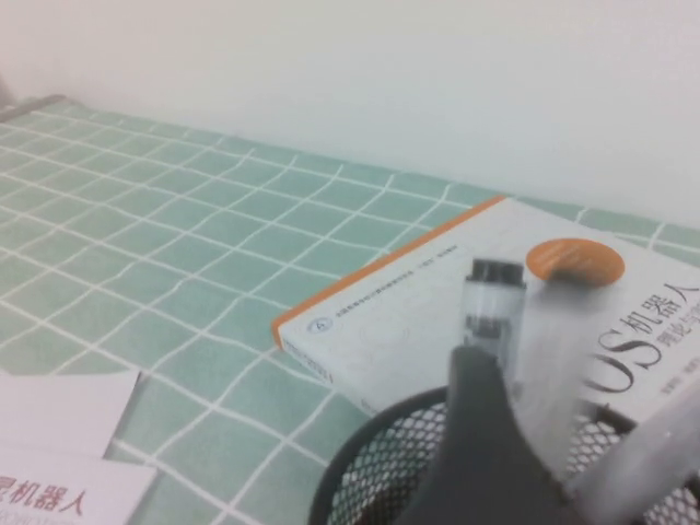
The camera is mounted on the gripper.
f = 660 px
1. Need depth of the spot at pixel (x=517, y=68) from the camera. Spell it out.
Forty-five centimetres.
2. Is it the spot at pixel (x=286, y=266) or the spot at pixel (x=113, y=350) that's farther from the camera?
The spot at pixel (x=286, y=266).
3. From this vantage point, how far off is the spot at pixel (x=490, y=221)? Spell it out.
Forty-five centimetres.
4. What distance is there between the spot at pixel (x=183, y=470) and the spot at pixel (x=286, y=266)? Spell it out.
Eighteen centimetres.
5. Quick sanity check: the spot at pixel (x=35, y=411) more than 20 centimetres out from the camera? True or false?
True.
6. Compare the depth of the spot at pixel (x=34, y=59) and the spot at pixel (x=183, y=470); which is closer to the camera?
The spot at pixel (x=183, y=470).
7. Can you estimate how far the spot at pixel (x=517, y=68) is from the spot at pixel (x=34, y=59)? Spell it out.
Sixty-four centimetres.
